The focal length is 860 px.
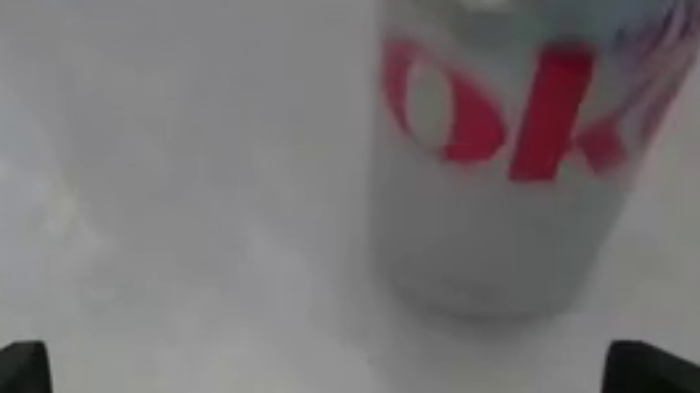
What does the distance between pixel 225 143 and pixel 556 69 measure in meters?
0.152

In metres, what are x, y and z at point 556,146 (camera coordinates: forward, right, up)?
(0.182, 0.042, 0.010)

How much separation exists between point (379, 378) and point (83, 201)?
116mm

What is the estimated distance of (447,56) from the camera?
171 mm

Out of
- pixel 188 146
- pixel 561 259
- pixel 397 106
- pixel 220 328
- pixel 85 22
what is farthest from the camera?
pixel 85 22

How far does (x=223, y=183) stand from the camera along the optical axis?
0.929 feet

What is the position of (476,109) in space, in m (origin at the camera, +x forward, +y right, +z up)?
(0.177, 0.025, 0.017)

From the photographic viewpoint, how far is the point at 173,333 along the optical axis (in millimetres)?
252

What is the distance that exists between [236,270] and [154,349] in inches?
1.39

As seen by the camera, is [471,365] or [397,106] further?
[471,365]

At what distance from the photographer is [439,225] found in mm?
217

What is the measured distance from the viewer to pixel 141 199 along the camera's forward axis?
280 millimetres

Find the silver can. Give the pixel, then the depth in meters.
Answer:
(540, 56), 0.162 meters

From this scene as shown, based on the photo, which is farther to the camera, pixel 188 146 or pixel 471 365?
pixel 188 146

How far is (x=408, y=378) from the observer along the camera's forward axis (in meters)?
0.243

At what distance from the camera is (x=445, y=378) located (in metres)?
0.242

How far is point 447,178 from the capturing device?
0.653 feet

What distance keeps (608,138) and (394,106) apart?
46 mm
